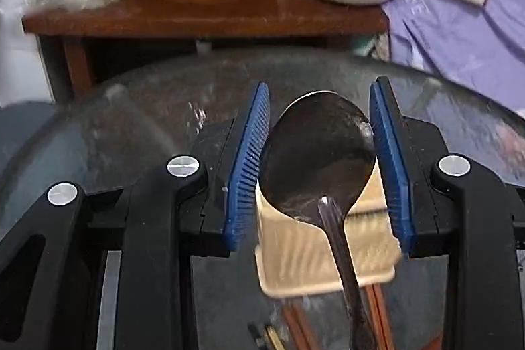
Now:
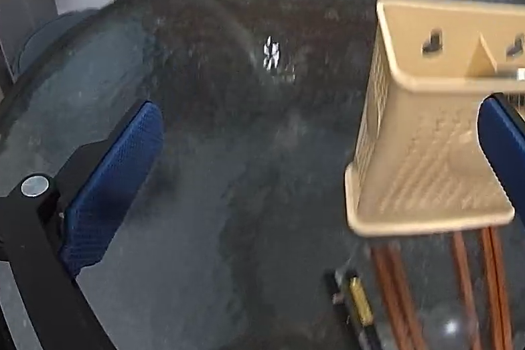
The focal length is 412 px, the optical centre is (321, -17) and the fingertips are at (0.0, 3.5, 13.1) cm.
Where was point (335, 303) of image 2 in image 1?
[259, 346]
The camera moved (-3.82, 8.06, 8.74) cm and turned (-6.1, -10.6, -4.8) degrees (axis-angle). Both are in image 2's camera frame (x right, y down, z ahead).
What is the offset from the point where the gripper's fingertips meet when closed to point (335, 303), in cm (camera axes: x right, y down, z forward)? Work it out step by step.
Match in image 1: (259, 346)
Lens distortion: too large to triangulate
Estimated depth ≈ 20.2 cm
Right of the camera ≈ 0.9 cm
Down from the camera ≈ 20.2 cm
Offset = (right, down, depth) - fingertips = (0.9, 20.2, 20.2) - (0.0, 3.5, 13.1) = (0.9, 16.7, 7.1) cm
If I closed now, would that point be between the fingertips? no
